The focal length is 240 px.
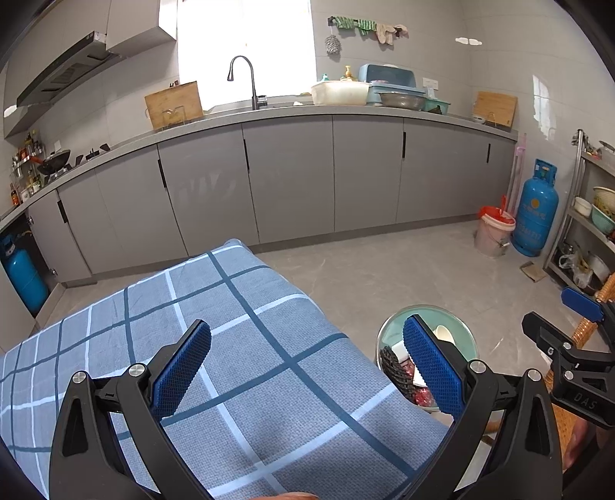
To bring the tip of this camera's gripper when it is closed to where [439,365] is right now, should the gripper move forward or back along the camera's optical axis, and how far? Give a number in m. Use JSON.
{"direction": "back", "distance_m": 0.063}

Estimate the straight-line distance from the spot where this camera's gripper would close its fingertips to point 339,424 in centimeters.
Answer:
17.1

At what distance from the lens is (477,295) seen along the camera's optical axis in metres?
0.96

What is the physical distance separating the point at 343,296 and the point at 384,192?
0.65 meters

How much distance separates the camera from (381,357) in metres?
0.36

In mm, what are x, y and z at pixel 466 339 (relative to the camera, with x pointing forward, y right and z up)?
(380, 332, -178)

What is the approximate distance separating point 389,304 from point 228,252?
77.6 centimetres

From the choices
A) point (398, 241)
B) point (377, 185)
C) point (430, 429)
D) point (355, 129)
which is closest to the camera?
point (430, 429)

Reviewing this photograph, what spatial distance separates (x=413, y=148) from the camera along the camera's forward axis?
45.70 inches

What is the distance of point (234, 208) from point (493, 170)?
1876mm

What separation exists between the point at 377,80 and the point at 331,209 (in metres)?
0.95

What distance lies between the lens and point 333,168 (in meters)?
1.16

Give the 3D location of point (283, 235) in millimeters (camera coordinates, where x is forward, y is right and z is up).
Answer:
(1321, -120, 94)

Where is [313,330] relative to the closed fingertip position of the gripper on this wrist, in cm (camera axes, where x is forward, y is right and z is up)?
(19.2, 1.2, -7.5)

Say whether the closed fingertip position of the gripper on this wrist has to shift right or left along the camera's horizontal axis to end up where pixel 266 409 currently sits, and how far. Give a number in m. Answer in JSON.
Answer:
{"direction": "left", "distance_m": 0.044}

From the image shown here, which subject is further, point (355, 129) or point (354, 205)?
point (354, 205)

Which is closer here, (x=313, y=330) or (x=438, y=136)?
(x=313, y=330)

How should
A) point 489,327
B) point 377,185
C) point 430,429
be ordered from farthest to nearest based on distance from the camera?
point 377,185, point 489,327, point 430,429

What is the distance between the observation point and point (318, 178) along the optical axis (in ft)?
3.85

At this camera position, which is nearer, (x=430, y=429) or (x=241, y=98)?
(x=430, y=429)

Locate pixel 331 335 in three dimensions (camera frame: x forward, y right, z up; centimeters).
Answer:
(31.2, 3.7, -11.4)

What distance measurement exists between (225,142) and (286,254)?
699 mm

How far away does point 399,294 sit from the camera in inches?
41.06

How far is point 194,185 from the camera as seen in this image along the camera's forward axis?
3.468 ft

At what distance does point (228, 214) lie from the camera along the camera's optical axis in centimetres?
118.5

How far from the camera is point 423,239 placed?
4.596 feet

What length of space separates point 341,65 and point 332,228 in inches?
47.36
